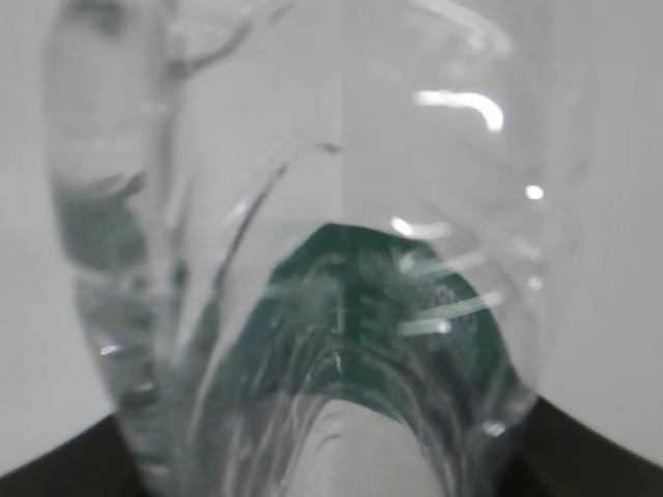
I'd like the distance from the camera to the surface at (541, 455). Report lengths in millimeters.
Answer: 67
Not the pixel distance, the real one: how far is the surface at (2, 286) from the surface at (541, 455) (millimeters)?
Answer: 234
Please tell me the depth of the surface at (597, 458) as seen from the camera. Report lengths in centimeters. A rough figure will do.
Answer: 7
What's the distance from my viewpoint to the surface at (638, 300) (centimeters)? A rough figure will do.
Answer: 29
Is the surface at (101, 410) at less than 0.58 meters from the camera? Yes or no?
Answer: Yes
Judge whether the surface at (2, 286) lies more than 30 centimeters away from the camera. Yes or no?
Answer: No
